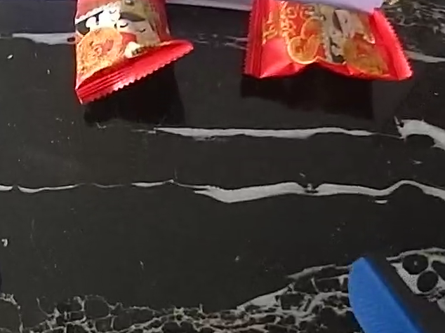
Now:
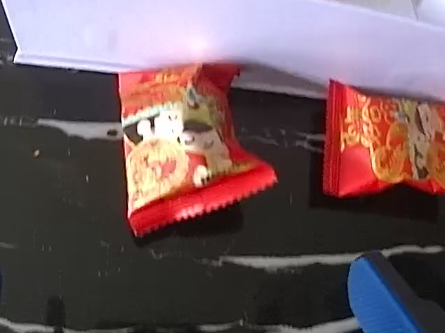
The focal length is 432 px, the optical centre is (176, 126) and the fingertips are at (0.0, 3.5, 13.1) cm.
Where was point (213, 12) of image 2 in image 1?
out of view
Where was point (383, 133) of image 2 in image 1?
[298, 26]
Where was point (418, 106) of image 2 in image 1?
[336, 11]
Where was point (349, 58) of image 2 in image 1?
out of view
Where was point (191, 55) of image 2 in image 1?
out of view
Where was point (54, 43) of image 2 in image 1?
out of view
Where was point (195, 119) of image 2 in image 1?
[130, 12]
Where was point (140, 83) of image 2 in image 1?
out of view
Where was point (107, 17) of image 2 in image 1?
out of view
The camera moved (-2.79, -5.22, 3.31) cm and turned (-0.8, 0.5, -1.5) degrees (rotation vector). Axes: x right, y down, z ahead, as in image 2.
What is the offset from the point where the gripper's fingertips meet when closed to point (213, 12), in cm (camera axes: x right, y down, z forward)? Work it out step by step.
Match in image 1: out of view, so can't triangulate
Depth: about 15.9 cm
Right of the camera = (x - centre x) * depth / focal length = (213 - 176) * 15.9 / 432 = 1.4 cm
Down from the camera = (y - centre y) * depth / focal length = (12 - 126) * 15.9 / 432 = -4.2 cm
Offset = (right, down, depth) - fingertips = (1.4, -4.2, 15.9) - (0.0, 3.5, 13.1) = (1.4, -7.7, 2.8) cm
Between the fingers? no
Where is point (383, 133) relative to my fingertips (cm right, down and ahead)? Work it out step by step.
Match in image 1: (298, 26)
Lens distortion: large, but it mostly cancels out here
With the camera's turn undone = (298, 26) rotated by (0.8, -0.5, 1.5) degrees = (297, 23)
Disparity in y = 23 - 133 = -110 px
Pixels from centre = 23 - 126 = -103 px
Depth = (focal length * move down - pixels from centre * move ahead) / disparity = (432 * (-5.22) - (-103) * 3.31) / (-110) = (-2255.04 - (-340.93)) / (-110) = -1914.11 / (-110) = 17.4 cm
Right of the camera: about 9.0 cm
Down from the camera: about 0.3 cm
Offset = (right, down, depth) - fingertips = (9.0, 0.3, 17.4) - (0.0, 3.5, 13.1) = (9.0, -3.2, 4.3) cm
Between the fingers? no
